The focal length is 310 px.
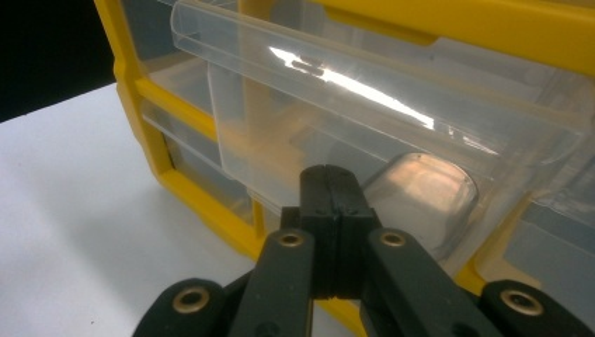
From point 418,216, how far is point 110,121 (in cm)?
41.1

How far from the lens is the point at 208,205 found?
0.267 m

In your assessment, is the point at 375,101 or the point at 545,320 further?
the point at 375,101

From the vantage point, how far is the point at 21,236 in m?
0.265

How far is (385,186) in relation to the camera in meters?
0.104

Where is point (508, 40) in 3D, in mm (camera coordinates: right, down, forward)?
(53, -33, 76)

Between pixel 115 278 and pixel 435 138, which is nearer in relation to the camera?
pixel 435 138

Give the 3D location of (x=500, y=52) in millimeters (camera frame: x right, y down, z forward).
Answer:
(53, -30, 78)

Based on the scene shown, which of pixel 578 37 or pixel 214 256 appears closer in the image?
pixel 578 37

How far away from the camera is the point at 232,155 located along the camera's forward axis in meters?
0.180

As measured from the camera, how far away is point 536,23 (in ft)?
0.234

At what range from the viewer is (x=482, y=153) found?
0.236 ft

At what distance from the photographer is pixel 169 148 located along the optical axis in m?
0.277

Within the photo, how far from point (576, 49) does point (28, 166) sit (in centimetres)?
43.7

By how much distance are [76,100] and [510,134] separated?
50.9 cm

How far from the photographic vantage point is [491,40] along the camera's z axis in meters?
0.078

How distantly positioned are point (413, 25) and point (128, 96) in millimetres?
220

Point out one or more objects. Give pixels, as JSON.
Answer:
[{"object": "clear drawer", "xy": [293, 106]}]
